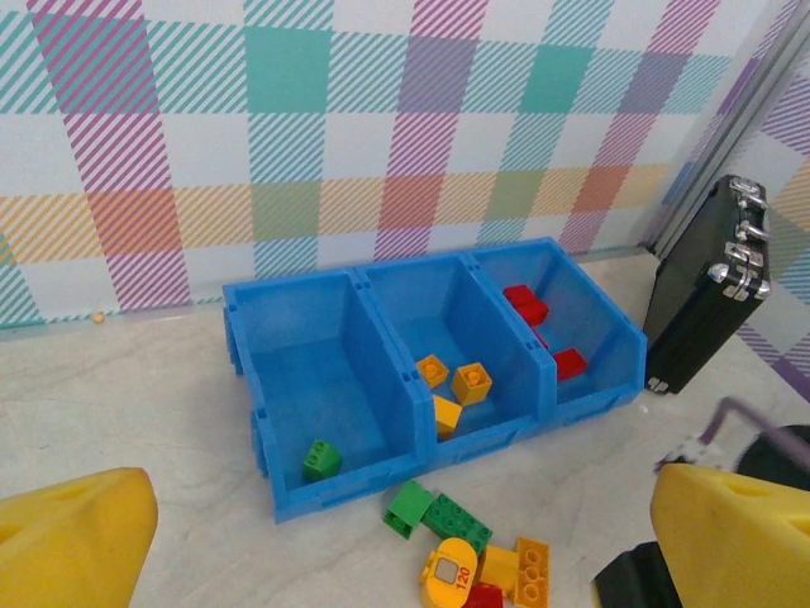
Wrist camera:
If the length of the green brick at 409,507 is found by multiplying the length of the blue tray at 327,345 by some factor, would a factor bigger than 1 be wrong? Answer: yes
If this photo were flipped left to right, which half would the part of the black case at 713,279 appear in, right or left? Answer: left
Would the black case at 713,279 sit on the left once the photo is rotated through 180 degrees? Answer: yes
